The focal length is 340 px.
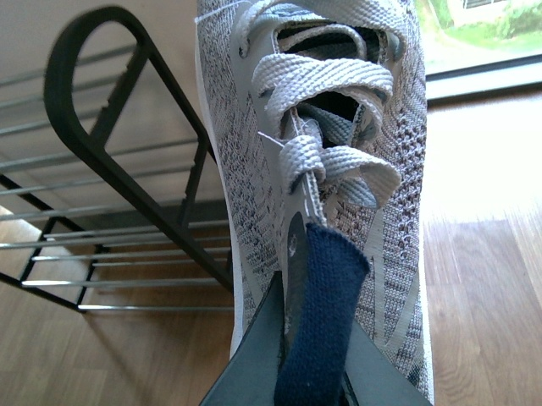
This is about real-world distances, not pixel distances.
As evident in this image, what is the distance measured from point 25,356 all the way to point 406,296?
1.036 m

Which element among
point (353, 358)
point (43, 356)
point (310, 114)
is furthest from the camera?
point (43, 356)

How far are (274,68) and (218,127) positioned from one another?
0.062 meters

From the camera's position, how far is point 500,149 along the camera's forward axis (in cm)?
66.1

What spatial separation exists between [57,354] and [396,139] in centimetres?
97.5

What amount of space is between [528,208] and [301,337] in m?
0.690

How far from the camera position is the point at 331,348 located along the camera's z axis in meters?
0.061

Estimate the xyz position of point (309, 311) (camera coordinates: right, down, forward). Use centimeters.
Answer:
(0.7, 2.0, 6.4)

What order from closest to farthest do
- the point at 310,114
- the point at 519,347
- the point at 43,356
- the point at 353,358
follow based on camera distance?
the point at 353,358 < the point at 310,114 < the point at 519,347 < the point at 43,356

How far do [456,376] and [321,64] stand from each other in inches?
22.11

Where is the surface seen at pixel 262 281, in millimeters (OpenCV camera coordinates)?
(-3, 25, 114)

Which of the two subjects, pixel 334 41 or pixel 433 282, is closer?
pixel 334 41

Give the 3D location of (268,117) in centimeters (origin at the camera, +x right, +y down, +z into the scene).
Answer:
(-0.1, -2.3, 8.5)

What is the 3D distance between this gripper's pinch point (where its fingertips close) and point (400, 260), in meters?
0.034

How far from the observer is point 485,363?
48.9cm

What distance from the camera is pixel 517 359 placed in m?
0.480

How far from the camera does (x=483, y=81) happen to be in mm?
763

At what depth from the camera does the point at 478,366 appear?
19.24 inches

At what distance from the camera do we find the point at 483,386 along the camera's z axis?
47.5cm

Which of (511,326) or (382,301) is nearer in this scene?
(382,301)

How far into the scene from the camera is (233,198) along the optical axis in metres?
0.132

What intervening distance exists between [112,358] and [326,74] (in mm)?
857

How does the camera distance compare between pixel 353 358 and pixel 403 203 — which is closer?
pixel 353 358

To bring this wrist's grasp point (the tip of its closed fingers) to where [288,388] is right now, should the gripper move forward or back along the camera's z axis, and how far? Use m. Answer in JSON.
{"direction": "back", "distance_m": 0.042}

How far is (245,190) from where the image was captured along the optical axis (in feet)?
0.401

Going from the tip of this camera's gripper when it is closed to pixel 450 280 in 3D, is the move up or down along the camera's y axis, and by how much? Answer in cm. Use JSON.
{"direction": "down", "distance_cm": 10.0}

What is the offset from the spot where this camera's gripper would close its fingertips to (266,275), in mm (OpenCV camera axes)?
(-9, 0, 12)
